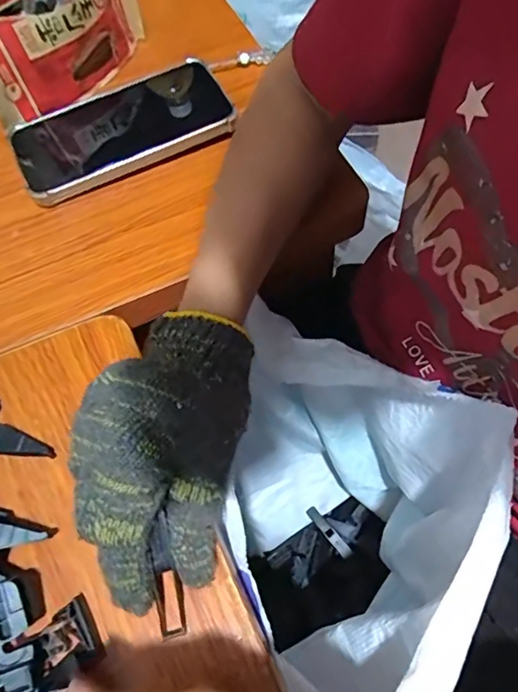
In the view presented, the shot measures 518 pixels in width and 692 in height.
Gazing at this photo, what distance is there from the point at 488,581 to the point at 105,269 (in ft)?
1.017

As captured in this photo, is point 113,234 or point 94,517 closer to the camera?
point 94,517

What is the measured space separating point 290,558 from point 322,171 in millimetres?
393

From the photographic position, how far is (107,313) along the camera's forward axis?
354mm

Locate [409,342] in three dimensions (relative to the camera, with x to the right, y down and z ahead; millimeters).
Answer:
(107, -1, 349)

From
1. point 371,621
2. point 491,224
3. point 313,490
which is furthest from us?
point 313,490

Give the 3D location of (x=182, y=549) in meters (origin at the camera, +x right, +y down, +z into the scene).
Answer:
(-0.037, 0.101, 0.244)

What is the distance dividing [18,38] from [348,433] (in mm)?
386

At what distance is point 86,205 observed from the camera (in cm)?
39.8

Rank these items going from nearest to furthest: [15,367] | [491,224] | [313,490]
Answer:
[491,224] < [15,367] < [313,490]

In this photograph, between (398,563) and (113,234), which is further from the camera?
(113,234)

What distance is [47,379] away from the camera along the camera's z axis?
1.085 ft

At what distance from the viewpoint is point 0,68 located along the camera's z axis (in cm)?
39.5

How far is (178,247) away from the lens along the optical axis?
37.4 cm

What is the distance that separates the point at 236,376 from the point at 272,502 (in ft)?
0.981

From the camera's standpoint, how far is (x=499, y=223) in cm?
20.8

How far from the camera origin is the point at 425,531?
0.332m

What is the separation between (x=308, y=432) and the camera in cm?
46.5

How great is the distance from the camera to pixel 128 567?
0.234 metres

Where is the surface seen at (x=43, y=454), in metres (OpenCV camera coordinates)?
(-0.124, 0.064, 0.301)

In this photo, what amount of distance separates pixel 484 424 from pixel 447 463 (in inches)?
2.63

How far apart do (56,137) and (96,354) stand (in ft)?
0.740

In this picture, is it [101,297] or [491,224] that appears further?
[101,297]
